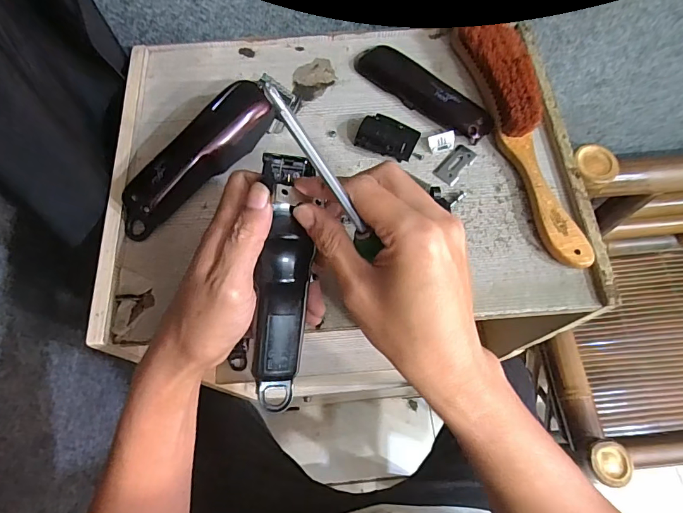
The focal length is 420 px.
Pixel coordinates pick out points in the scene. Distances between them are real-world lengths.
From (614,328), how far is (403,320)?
2.909ft

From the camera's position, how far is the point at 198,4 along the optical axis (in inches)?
16.82

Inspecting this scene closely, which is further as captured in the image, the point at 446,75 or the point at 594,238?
the point at 446,75

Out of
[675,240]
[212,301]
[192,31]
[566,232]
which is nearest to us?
[212,301]

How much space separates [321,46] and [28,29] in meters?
0.24

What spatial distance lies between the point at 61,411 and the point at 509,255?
22.93 inches

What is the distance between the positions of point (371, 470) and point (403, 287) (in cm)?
97.1

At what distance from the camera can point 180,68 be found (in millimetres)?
417

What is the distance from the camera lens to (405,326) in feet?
0.76

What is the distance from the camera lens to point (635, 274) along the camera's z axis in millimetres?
950

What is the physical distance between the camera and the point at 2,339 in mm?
475

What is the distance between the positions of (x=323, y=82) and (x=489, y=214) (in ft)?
0.66

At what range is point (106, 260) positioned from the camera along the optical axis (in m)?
0.33

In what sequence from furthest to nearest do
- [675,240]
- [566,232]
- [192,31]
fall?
[675,240] → [192,31] → [566,232]

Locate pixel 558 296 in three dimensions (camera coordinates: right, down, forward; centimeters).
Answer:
(16.7, 3.1, 32.7)

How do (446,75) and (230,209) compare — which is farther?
(446,75)

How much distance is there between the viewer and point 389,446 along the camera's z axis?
1.12 metres

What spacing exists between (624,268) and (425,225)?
938mm

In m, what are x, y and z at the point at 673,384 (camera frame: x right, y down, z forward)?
(0.683, 0.262, 0.871)

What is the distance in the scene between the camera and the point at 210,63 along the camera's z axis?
419mm

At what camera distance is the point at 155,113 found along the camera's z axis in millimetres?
403

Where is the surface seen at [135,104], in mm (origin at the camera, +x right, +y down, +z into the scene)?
(-191, -141, 393)

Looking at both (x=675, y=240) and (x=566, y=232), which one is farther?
(x=675, y=240)
